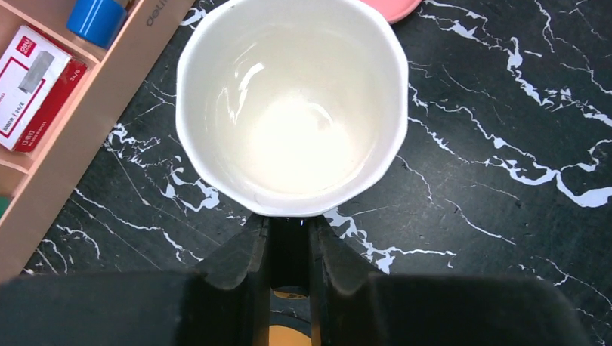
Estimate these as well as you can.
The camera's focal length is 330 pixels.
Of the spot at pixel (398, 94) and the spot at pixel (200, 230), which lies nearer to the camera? the spot at pixel (398, 94)
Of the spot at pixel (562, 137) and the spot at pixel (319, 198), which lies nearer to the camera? the spot at pixel (319, 198)
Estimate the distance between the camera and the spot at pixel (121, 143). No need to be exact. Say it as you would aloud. twenty-three centimetres
